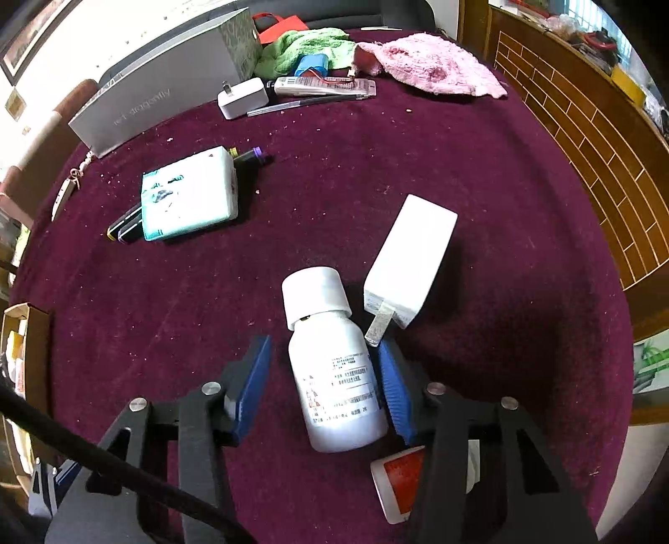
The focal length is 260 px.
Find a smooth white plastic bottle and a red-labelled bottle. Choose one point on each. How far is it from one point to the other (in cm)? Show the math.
Smooth white plastic bottle: at (339, 381), depth ≈ 9.0 cm
Red-labelled bottle: at (397, 481), depth ≈ 7.1 cm
Difference across the image ≈ 4.4 cm
Depth difference = 9.0 - 7.1 = 1.9 cm
Total distance = √(difference across the image² + depth difference²) = √(4.4² + 1.9²) = 4.8 cm
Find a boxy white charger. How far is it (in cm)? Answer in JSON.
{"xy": [412, 255], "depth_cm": 9.2}
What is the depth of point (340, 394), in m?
0.087
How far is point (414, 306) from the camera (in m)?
0.088
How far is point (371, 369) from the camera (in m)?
0.098
